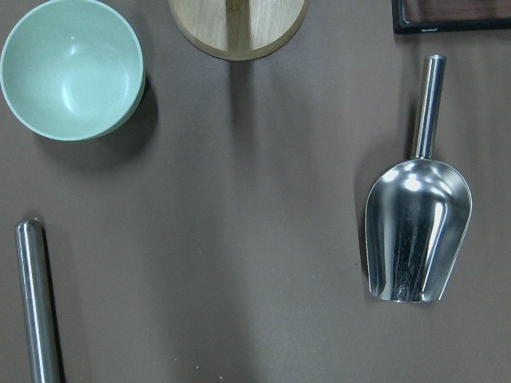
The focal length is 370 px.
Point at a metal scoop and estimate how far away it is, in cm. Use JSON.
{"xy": [417, 231], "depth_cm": 35.2}
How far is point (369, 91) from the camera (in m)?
0.39
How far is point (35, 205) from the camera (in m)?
0.39
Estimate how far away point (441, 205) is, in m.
0.34
